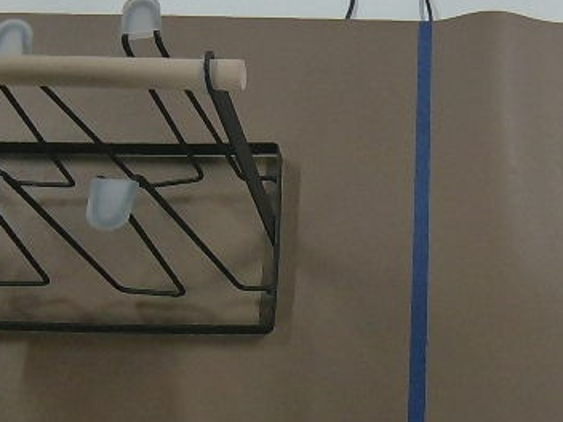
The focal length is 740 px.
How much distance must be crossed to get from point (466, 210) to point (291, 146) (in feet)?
0.43

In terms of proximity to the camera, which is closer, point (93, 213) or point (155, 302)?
point (93, 213)

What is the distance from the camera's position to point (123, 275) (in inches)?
19.59

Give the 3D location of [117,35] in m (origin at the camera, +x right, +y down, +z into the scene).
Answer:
(-0.124, -0.134, 0.595)

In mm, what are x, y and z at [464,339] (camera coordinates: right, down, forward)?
(113, 79, 446)

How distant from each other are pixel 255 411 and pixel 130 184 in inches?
6.85

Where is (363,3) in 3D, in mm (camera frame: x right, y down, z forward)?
(79, -198, 718)

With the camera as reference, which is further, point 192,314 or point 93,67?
point 192,314

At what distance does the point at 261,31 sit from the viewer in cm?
57.9

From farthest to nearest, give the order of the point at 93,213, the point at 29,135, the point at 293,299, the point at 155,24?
the point at 29,135 → the point at 293,299 → the point at 155,24 → the point at 93,213

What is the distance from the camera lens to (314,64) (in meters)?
0.56

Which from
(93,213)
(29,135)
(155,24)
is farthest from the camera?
(29,135)

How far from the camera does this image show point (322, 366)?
0.45m

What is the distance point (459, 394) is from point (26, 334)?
27.5 cm

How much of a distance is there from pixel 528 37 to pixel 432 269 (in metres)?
0.20

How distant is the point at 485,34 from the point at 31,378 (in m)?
0.39

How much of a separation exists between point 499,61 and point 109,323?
1.075 feet

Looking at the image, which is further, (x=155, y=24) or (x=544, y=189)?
(x=544, y=189)

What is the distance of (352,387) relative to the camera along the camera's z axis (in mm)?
443

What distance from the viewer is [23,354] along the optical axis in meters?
0.48

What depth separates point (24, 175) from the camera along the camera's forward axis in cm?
54.5

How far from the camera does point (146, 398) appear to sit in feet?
1.50

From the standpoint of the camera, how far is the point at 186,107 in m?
0.56
